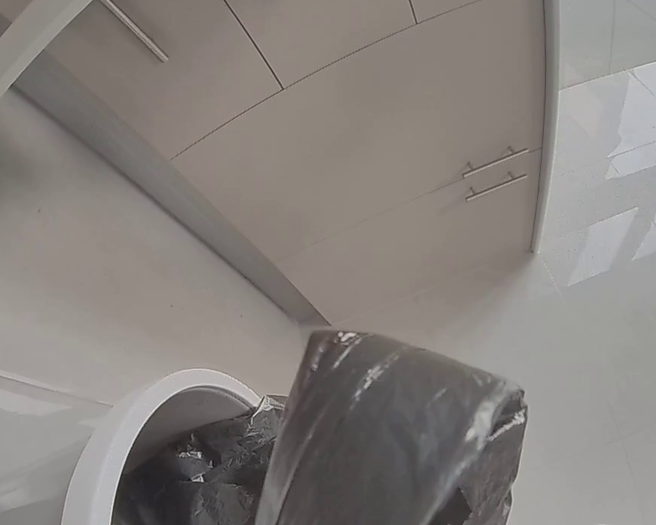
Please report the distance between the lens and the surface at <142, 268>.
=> 24.6 in, roughly.
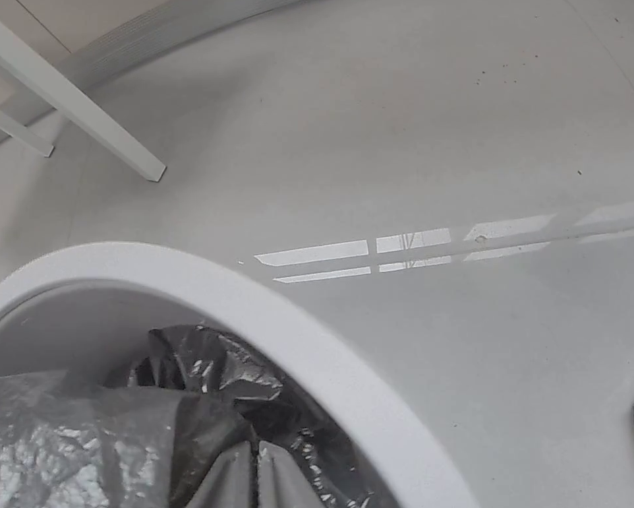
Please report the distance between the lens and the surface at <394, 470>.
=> 2.1 in, roughly.
